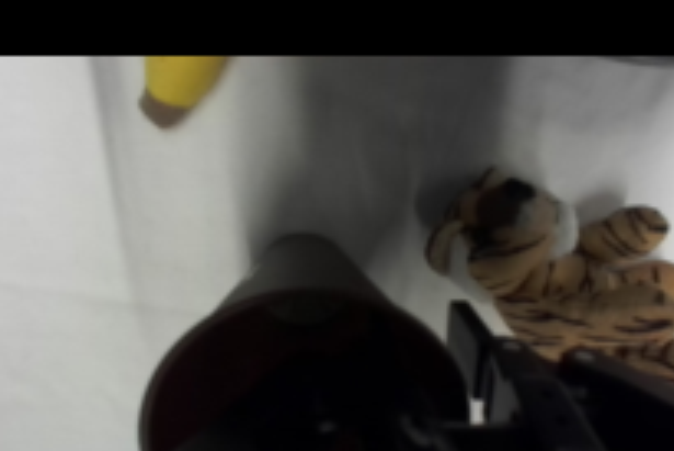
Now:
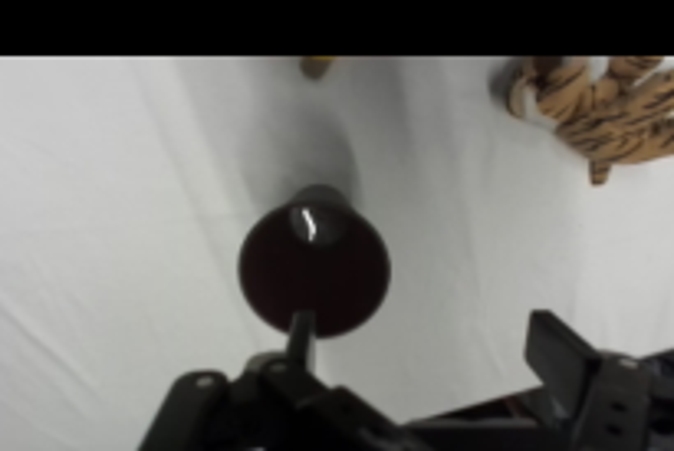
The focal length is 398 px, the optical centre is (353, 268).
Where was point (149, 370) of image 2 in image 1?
out of view
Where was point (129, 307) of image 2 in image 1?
out of view
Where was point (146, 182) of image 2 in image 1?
out of view
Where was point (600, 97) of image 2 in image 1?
[562, 280]
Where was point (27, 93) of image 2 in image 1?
out of view
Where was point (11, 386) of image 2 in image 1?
out of view
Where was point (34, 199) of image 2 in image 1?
out of view
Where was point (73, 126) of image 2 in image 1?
out of view
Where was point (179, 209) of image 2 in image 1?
out of view
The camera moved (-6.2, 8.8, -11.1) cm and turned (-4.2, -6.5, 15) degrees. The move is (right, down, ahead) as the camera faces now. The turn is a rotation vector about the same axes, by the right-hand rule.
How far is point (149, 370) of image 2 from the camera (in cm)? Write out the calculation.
In image 1: out of view, so can't triangulate
Estimated depth ≈ 42.2 cm
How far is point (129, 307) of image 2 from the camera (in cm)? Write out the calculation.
In image 1: out of view, so can't triangulate
Estimated depth ≈ 39.2 cm
